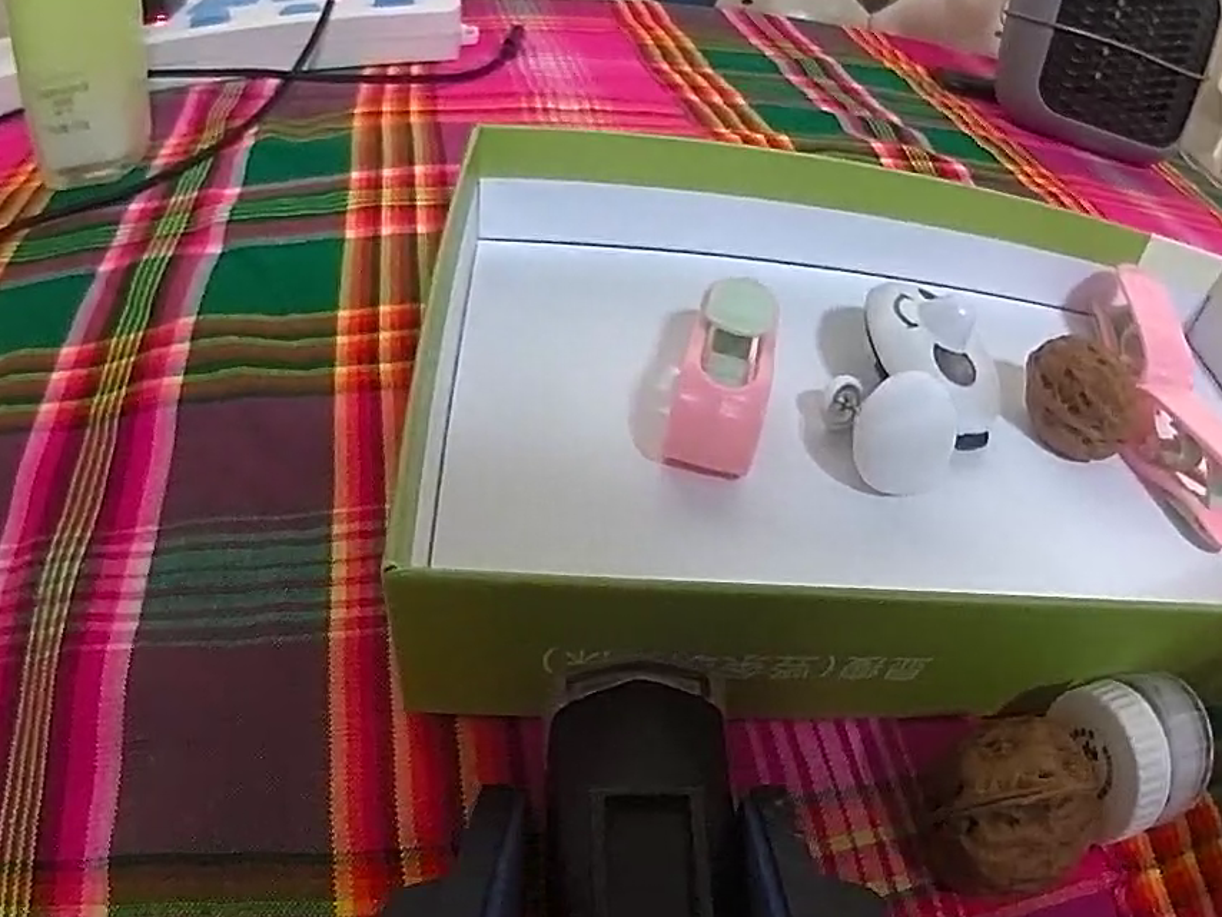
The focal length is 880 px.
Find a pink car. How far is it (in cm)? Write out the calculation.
Location: (723, 379)
Edges: (680, 365), (771, 385)
Span in pixels = √((771 − 680)² + (385 − 365)²) = 93 px
Real span ≈ 1.8 cm
Depth = focal length × real span / span in pixels = 880 × 1.8 / 93 = 17.0 cm
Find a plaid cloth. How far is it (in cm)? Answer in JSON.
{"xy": [16, 723], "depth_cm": 12.6}
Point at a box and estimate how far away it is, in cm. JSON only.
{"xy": [541, 548], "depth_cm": 16.1}
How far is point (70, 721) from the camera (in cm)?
12.7
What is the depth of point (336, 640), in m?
0.14
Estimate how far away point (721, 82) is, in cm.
34.2
